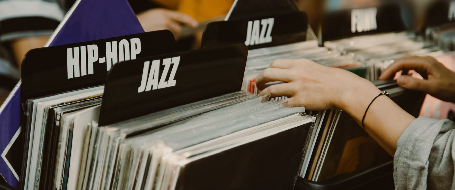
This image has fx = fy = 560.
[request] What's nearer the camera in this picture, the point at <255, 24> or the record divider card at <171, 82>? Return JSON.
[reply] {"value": "record divider card at <171, 82>"}
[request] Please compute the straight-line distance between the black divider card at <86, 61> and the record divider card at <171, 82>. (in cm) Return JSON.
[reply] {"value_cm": 17.6}
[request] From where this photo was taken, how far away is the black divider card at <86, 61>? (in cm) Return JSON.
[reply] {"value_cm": 107.2}
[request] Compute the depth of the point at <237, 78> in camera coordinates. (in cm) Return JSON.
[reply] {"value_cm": 113.9}
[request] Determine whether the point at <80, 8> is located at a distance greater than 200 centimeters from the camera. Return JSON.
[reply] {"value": false}
